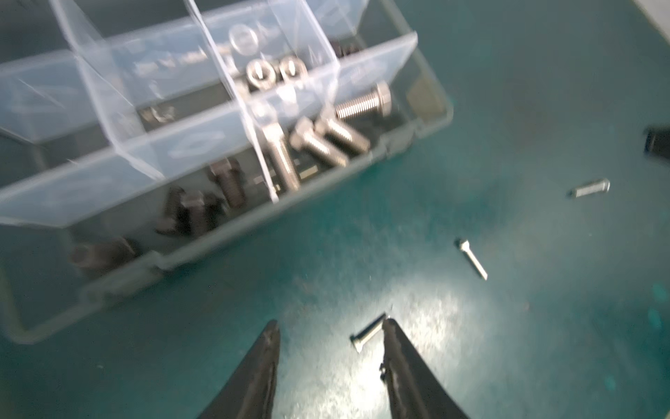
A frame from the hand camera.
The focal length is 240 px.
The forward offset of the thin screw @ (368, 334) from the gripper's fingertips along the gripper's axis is 5.9cm.
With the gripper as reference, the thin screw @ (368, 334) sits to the right.
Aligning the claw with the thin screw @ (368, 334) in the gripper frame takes 3.1cm to the right and 8.1cm down.
